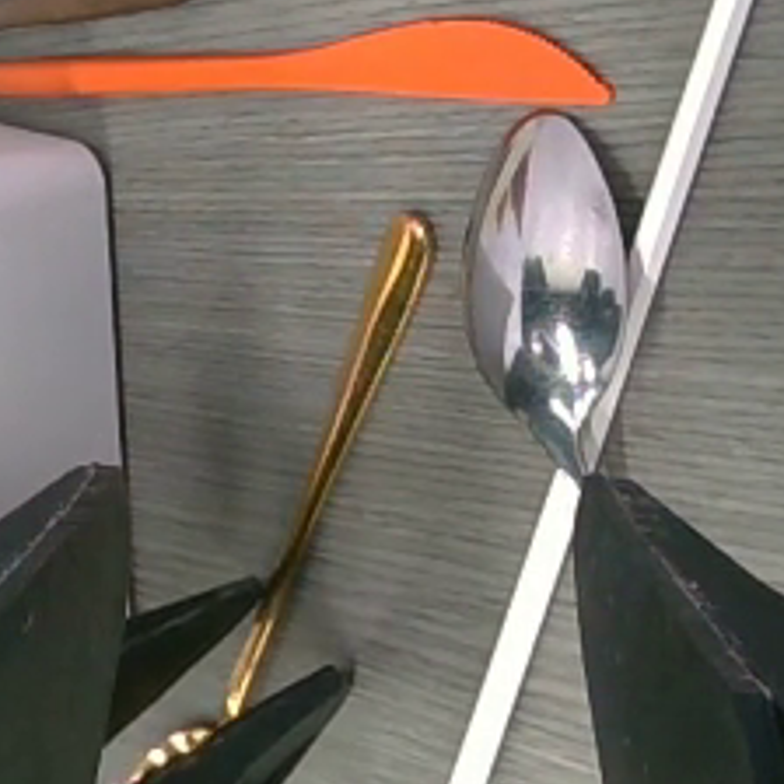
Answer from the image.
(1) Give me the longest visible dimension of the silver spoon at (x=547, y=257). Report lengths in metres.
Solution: Roughly 0.058 m.
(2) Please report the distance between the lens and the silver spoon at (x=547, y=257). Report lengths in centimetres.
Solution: Roughly 23.4 cm.
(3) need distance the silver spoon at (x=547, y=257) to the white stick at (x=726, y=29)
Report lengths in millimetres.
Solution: Roughly 48 mm.
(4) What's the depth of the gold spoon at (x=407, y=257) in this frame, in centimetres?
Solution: Roughly 26.2 cm.
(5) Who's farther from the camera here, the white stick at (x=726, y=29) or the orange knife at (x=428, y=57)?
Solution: The orange knife.
